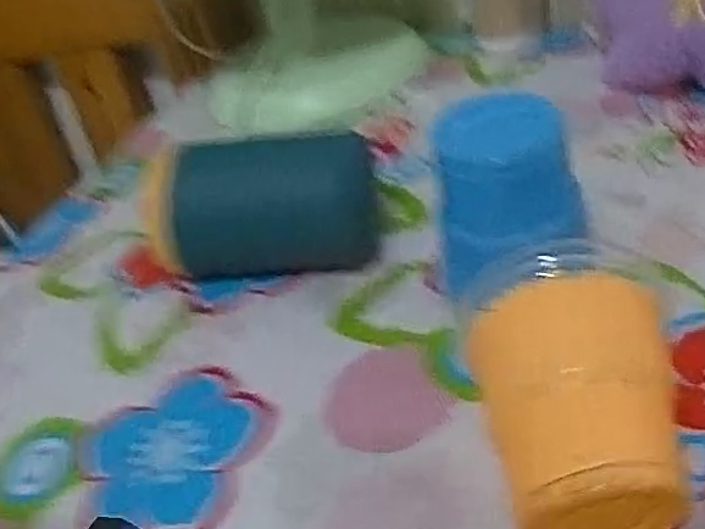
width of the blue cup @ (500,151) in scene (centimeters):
5.1
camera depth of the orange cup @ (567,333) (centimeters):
22.5
